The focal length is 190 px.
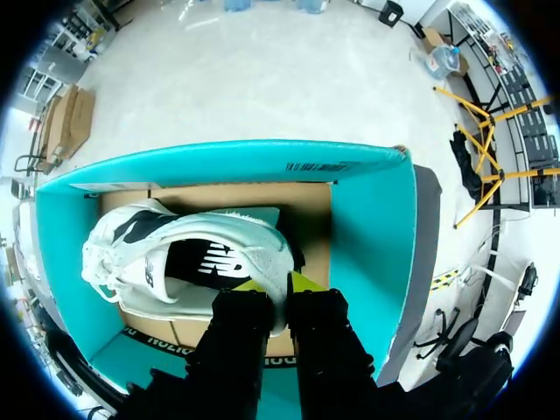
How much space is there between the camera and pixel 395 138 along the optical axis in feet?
3.357

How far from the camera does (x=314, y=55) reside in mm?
974

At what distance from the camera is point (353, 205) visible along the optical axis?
15.7 cm

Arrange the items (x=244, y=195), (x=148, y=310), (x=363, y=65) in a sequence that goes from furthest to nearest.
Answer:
(x=363, y=65) → (x=244, y=195) → (x=148, y=310)

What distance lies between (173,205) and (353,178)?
0.728ft

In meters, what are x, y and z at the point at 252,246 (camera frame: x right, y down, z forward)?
(-0.018, 0.025, 0.113)

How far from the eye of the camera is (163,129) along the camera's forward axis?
3.077ft

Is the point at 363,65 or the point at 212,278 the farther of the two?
the point at 363,65

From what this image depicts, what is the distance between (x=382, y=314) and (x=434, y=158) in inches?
60.01

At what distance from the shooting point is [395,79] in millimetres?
1014

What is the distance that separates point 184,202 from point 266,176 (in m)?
0.139

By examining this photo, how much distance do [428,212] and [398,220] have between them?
0.241 meters

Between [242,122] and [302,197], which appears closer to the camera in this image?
[302,197]

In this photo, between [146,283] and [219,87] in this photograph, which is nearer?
[146,283]

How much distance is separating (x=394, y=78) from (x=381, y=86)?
21.8cm

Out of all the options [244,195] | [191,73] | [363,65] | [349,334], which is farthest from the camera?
[363,65]

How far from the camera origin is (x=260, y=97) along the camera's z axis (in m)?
0.965

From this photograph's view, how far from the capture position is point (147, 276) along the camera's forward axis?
120 millimetres

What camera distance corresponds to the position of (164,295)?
0.391 ft

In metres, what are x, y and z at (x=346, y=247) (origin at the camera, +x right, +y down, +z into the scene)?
(0.066, 0.041, 0.177)

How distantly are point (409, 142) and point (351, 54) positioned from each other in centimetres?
79.8

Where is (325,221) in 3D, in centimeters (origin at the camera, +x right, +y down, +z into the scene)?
(5.6, 1.9, 22.9)

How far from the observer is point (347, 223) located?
0.174m
